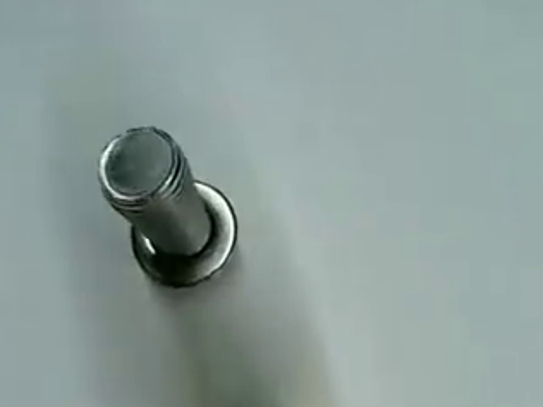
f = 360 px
depth offset the white table near column 435, row 112 relative to the threaded steel stud near column 148, row 184 ... 9 cm
direct distance the white table near column 435, row 112–the threaded steel stud near column 148, row 184 ... 15 cm
the surface at column 134, row 335 depth value ... 12 cm
the round flange near column 198, row 246 distance to camera ... 11 cm
farthest of the surface at column 217, row 42 and the surface at column 260, row 306 ... the surface at column 217, row 42
